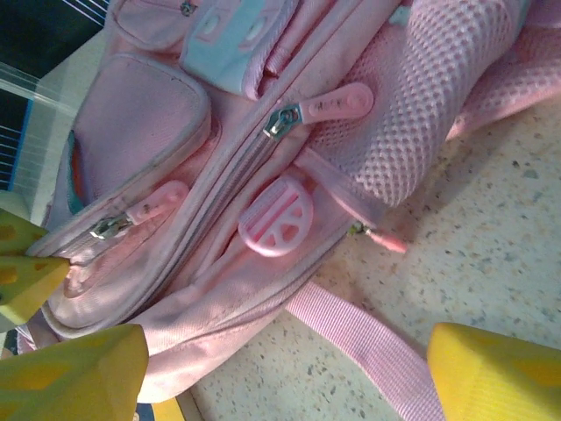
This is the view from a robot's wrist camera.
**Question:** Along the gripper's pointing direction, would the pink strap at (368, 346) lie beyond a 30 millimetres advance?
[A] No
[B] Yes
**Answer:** [B]

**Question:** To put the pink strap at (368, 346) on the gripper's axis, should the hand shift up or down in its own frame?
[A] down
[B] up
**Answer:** [A]

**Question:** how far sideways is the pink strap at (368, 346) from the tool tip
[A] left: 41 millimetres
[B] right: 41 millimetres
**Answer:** [B]

